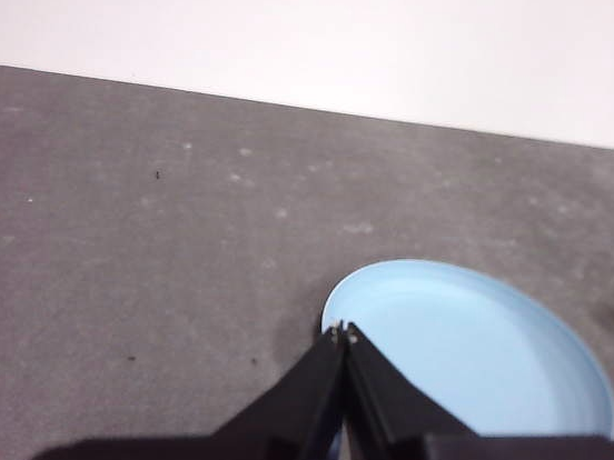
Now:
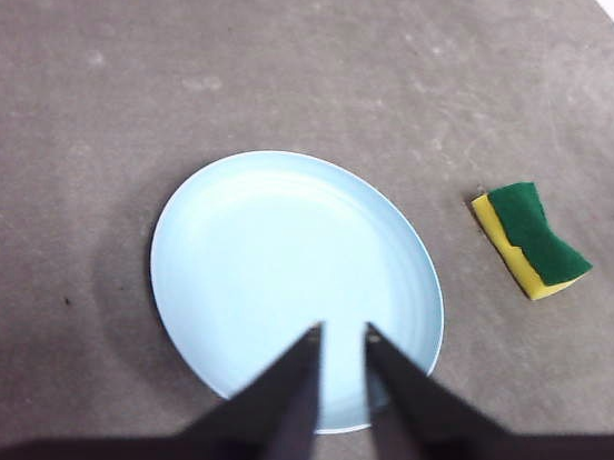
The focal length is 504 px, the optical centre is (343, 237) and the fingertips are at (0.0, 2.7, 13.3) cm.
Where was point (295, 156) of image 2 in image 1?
[435, 265]
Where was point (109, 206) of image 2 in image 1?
[288, 299]
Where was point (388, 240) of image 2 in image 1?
[539, 338]
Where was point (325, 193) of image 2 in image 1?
[469, 298]
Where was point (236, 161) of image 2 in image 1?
[388, 266]
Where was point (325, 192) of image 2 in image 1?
[469, 297]
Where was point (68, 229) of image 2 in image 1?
[257, 313]
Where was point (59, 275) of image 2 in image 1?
[249, 342]
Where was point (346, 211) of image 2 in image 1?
[492, 313]
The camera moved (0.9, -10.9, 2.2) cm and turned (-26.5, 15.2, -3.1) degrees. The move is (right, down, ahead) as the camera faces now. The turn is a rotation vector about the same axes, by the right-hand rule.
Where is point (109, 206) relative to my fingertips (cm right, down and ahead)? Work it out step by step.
Same point in image 1: (288, 299)
Lens distortion: small
Corrected for the turn = (288, 299) rotated by (26.5, -15.2, 3.1) degrees = (138, 45)
Disparity in y = 45 - 206 = -161 px
Pixels from centre = 45 - 237 = -192 px
Depth = (focal length * move down - pixels from centre * move ahead) / disparity = (504 * (-10.9) - (-192) * 2.2) / (-161) = (-5493.6 - (-422.4)) / (-161) = -5071.2 / (-161) = 31.5 cm
Right of the camera = (x - centre x) * depth / focal length = (109 - 343) * 31.5 / 504 = -14.6 cm
Down from the camera = (y - centre y) * depth / focal length = (206 - 237) * 31.5 / 504 = -1.9 cm
From the fingertips = (right, down, depth) - fingertips = (-14.6, -1.9, 31.5) - (0.0, 2.7, 13.3) = (-14.6, -4.6, 18.2) cm
Would closing now pinch that exact spot? no
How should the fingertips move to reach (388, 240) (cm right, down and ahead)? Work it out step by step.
Same point in image 1: (539, 338)
Lens distortion: small
Corrected for the turn = (539, 338) rotated by (26.5, -15.2, 3.1) degrees = (397, 107)
Disparity in y = 107 - 240 = -133 px
Pixels from centre = 107 - 237 = -130 px
Depth = (focal length * move down - pixels from centre * move ahead) / disparity = (504 * (-10.9) - (-130) * 2.2) / (-133) = (-5493.6 - (-286)) / (-133) = -5207.6 / (-133) = 39.2 cm
Right of the camera = (x - centre x) * depth / focal length = (388 - 343) * 39.2 / 504 = 3.5 cm
Down from the camera = (y - centre y) * depth / focal length = (240 - 237) * 39.2 / 504 = 0.2 cm
From the fingertips = (right, down, depth) - fingertips = (3.5, 0.2, 39.2) - (0.0, 2.7, 13.3) = (3.5, -2.5, 25.9) cm
Would closing now pinch that exact spot? no
